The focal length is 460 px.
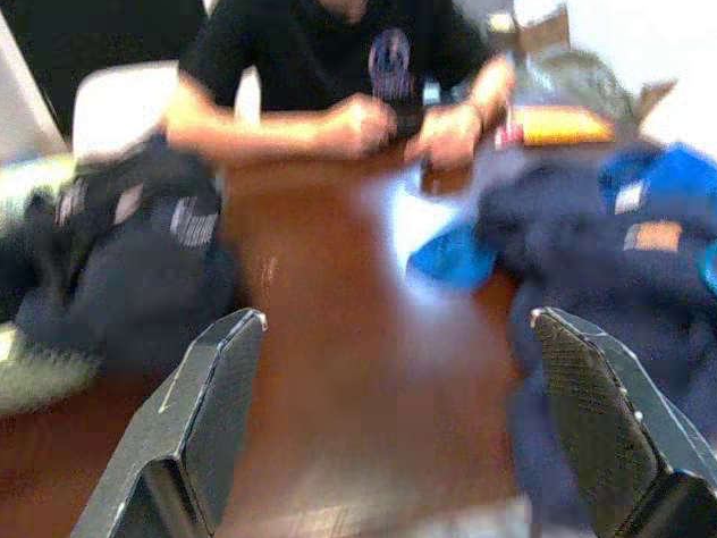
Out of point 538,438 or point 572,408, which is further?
point 538,438

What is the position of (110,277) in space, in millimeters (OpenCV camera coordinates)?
(-162, 6, 304)

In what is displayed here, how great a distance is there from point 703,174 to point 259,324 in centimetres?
47.8

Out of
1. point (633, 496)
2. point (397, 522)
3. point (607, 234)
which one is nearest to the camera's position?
point (633, 496)

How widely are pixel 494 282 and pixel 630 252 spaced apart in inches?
4.46

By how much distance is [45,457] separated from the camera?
314 mm

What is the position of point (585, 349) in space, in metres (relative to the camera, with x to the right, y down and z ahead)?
(0.045, 0.016, 0.089)

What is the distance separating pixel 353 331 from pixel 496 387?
0.419ft

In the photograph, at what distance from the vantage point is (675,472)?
0.062 meters

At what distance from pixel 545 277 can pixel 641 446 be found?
0.310 meters

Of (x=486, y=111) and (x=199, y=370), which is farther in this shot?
(x=486, y=111)

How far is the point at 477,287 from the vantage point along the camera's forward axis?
41.5 cm

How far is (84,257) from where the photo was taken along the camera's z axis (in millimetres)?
320

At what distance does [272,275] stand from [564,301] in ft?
0.910

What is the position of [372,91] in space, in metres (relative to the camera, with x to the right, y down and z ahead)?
(0.027, -0.322, 0.838)

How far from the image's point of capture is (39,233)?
33.8 cm

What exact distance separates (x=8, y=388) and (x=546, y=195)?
1.439 ft

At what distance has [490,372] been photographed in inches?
13.42

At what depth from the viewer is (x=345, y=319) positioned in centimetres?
41.4

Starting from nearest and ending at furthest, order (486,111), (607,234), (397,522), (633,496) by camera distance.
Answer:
(633,496) → (397,522) → (607,234) → (486,111)

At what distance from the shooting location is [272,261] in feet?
1.636

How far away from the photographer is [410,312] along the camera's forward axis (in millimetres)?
409
